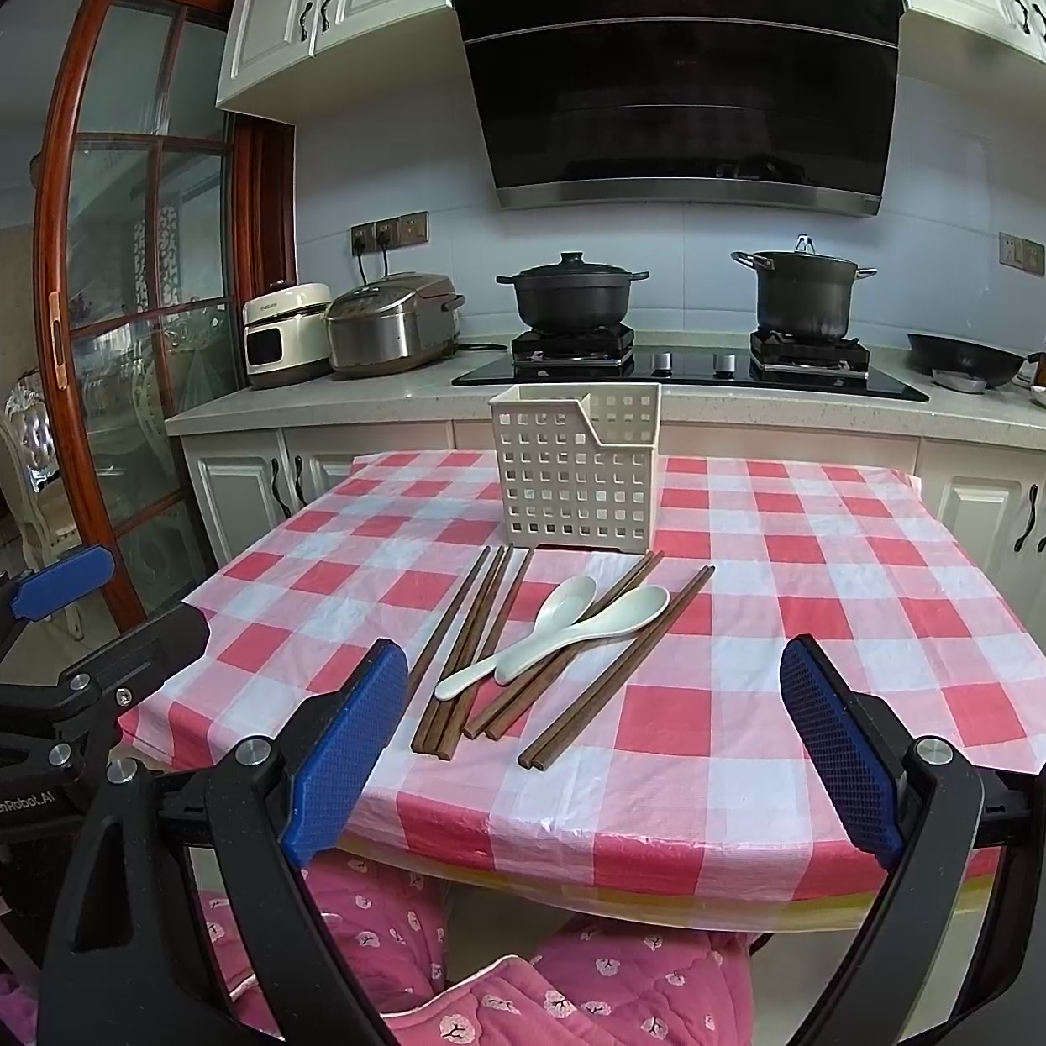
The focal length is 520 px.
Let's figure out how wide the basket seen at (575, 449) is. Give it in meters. approx. 0.146 meters
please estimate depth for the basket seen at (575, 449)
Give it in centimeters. approx. 45.9 centimeters
